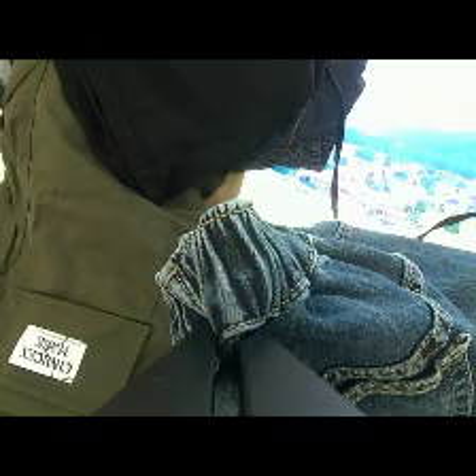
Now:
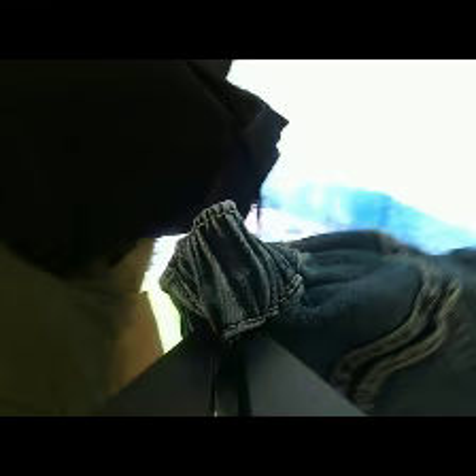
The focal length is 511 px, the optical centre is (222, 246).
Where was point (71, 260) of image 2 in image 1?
[165, 192]
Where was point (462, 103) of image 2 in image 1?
out of view
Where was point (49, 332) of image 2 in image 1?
[150, 255]
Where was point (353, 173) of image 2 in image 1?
[443, 99]
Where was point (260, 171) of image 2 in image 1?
[344, 101]
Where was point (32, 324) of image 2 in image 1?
[135, 247]
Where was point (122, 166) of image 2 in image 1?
[209, 101]
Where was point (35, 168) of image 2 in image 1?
[130, 106]
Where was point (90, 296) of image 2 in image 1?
[184, 224]
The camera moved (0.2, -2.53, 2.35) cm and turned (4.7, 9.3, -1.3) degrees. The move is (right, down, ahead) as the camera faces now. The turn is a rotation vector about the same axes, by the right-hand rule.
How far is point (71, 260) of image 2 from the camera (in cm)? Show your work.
Match in image 1: (165, 192)
Lens distortion: small
Corrected for the turn = (165, 192) rotated by (-4.7, -9.3, 1.3) degrees = (80, 231)
Parallax in y = 231 − 260 = -29 px
Pixels from centre = 231 − 246 = -15 px
Depth = (focal length × move down − pixels from centre × move ahead) ÷ parallax = (511 × (-2.53) − (-15) × 2.35) ÷ (-29) = (-1292.83 − (-35.25)) ÷ (-29) = -1257.58 ÷ (-29) = 43.4 cm
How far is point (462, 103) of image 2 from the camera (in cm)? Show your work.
Match in image 1: out of view, so can't triangulate
Depth ≈ 61.4 cm
